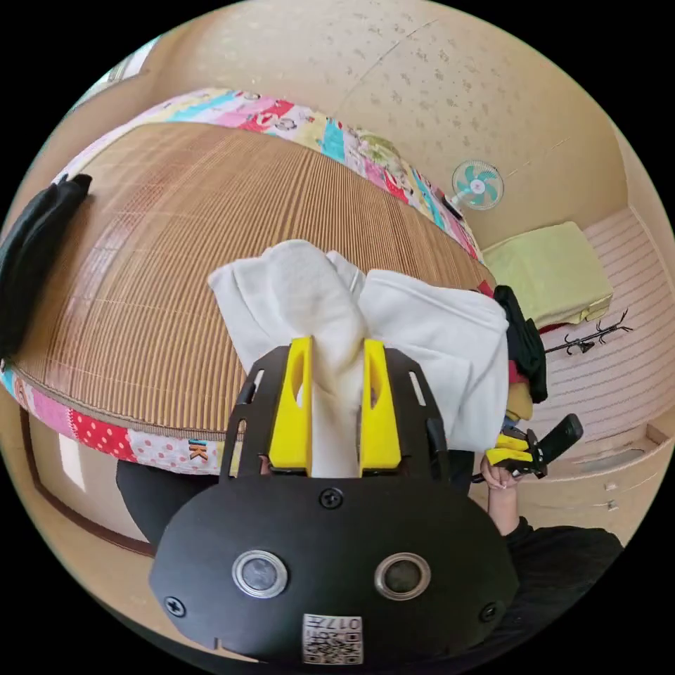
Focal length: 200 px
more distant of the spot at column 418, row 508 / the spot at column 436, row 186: spot at column 436, row 186
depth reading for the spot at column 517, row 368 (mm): 491
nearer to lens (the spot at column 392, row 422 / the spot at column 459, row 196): spot at column 392, row 422
